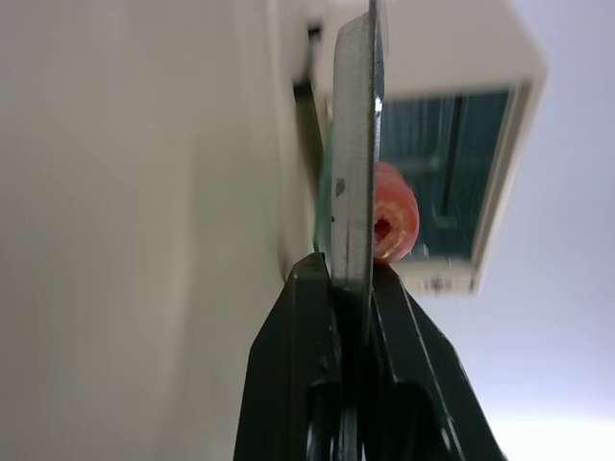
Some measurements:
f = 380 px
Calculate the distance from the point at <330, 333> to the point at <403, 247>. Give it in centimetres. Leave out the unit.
3.3
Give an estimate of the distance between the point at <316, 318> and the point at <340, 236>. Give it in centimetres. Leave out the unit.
1.5
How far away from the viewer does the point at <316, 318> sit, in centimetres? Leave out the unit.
6.2
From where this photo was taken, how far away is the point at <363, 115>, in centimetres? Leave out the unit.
6.3
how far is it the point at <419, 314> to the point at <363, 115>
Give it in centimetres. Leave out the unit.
3.5
